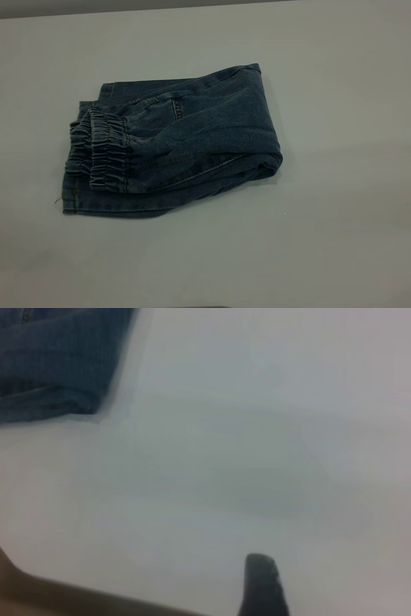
1. What's the range from the camera to the pants located at (43,352)?
49.3 cm
2. For the point at (142,603) and the point at (254,592), how much farther from the camera is the first?
27.8 cm
3. distance camera the point at (59,593)
38.4 cm
4. Quick one: depth of the point at (139,456)?
43.9 cm
